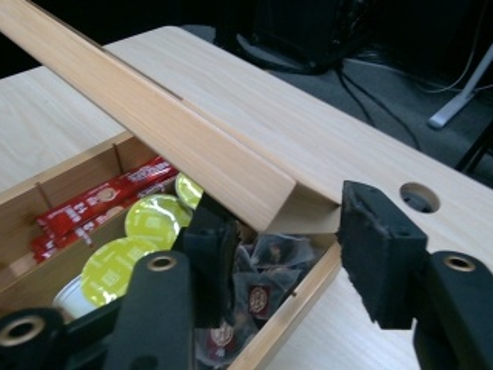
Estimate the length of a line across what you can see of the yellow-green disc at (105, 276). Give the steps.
True span ≈ 5.0 cm
Opposite edges: (88, 299), (137, 236)
Span in pixels = √((137 - 88)² + (299 - 236)²) = 80 px
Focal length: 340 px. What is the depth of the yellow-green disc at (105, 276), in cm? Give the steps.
Depth = focal length × true span / span in pixels = 340 × 5.0 / 80 = 21.2 cm
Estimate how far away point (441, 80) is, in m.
1.917
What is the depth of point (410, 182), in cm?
42.6
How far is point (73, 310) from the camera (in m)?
0.231
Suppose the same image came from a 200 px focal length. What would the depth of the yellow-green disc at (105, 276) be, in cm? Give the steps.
Depth = focal length × true span / span in pixels = 200 × 5.0 / 80 = 12.5 cm
